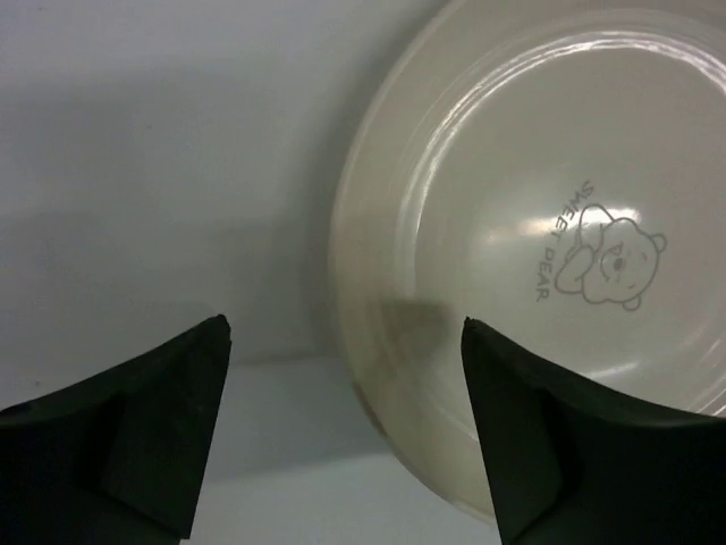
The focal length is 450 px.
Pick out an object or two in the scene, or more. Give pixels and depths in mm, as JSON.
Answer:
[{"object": "cream plate", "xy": [545, 227], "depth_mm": 152}]

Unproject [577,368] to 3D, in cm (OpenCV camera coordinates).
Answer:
(7.8, 3.5, 16.3)

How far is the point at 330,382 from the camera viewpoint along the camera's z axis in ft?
0.521

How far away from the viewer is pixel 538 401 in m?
0.085

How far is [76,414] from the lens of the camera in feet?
0.227

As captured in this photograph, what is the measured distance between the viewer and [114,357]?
0.497 ft

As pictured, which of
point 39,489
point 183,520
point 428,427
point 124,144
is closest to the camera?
point 39,489

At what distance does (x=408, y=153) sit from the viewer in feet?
0.466

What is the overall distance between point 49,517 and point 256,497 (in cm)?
10.9

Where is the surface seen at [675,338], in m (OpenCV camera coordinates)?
(0.115, 0.025, 0.164)

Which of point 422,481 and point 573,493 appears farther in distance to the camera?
point 422,481

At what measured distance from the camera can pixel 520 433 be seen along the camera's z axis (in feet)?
0.308

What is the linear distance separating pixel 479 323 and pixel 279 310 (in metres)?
0.067

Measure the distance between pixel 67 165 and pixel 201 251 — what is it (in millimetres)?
49

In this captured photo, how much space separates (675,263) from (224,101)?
0.544ft

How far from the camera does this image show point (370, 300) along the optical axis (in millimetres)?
150

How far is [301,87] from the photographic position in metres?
0.141

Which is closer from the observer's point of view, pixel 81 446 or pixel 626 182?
pixel 81 446
